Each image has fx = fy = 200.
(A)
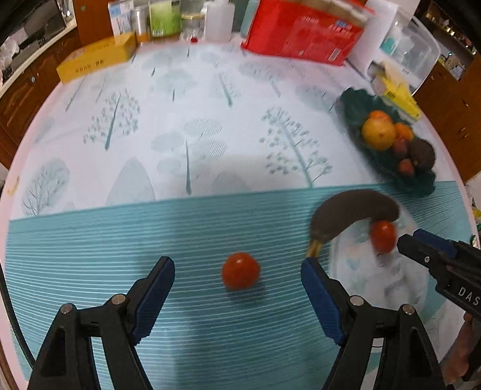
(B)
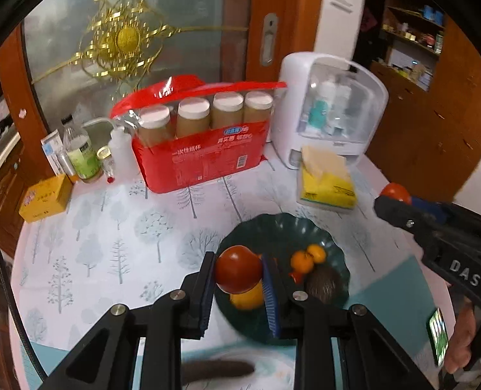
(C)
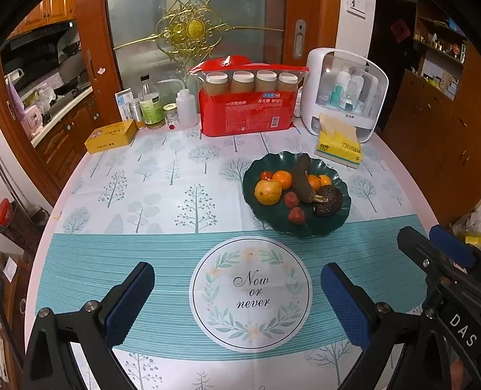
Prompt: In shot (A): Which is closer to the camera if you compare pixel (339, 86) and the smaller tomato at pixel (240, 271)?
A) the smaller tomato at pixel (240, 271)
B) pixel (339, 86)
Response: A

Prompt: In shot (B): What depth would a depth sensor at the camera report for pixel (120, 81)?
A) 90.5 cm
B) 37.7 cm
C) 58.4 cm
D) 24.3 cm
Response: B

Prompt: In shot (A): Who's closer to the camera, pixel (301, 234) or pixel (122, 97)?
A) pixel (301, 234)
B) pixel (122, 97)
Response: A

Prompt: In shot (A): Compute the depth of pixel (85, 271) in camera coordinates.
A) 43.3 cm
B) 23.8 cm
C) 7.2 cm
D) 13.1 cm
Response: D

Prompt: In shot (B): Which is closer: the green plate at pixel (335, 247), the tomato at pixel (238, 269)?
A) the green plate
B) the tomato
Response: B

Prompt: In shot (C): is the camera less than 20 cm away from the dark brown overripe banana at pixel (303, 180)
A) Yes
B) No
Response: B

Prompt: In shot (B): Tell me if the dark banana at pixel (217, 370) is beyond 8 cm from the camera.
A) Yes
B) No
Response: A

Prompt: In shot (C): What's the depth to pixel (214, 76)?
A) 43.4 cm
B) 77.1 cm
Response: A

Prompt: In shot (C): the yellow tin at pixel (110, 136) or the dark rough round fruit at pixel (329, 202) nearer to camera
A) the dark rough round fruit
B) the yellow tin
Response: A

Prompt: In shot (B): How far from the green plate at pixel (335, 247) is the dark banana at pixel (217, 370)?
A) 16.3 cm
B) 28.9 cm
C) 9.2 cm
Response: B

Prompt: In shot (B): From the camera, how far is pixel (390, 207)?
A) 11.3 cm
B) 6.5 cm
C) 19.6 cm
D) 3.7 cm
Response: A

